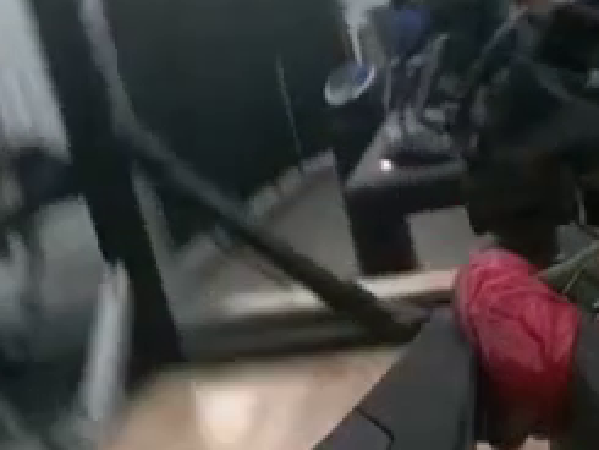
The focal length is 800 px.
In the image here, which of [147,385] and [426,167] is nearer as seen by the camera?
[147,385]

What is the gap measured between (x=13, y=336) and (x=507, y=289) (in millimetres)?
866

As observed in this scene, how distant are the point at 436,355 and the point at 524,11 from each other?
0.474 m

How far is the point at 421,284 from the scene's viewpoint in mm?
793

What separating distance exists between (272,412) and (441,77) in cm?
31.9

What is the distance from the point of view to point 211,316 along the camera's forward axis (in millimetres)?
823

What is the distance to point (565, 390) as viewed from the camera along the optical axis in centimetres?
8.5

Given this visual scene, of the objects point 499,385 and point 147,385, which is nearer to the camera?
point 499,385

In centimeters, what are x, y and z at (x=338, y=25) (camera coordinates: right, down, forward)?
(21.5, -104.7, 416.4)

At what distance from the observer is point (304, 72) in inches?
162.45

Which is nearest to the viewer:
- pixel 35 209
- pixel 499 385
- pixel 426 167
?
pixel 499 385

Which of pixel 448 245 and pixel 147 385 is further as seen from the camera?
pixel 448 245

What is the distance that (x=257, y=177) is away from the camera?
4.071 m

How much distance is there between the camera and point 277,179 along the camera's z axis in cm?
412.0

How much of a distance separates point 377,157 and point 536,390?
1071 mm

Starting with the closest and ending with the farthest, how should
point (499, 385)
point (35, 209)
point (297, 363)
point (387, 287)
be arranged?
point (499, 385)
point (297, 363)
point (387, 287)
point (35, 209)

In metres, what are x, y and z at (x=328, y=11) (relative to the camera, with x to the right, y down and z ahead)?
(0.163, -1.117, 4.146)

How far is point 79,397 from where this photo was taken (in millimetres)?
716

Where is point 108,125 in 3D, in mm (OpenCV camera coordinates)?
(-160, -86, 719)

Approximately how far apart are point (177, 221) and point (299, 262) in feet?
0.380

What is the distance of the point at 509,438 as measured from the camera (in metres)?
0.090

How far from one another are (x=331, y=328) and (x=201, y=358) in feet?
0.413

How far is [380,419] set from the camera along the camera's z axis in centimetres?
7.3
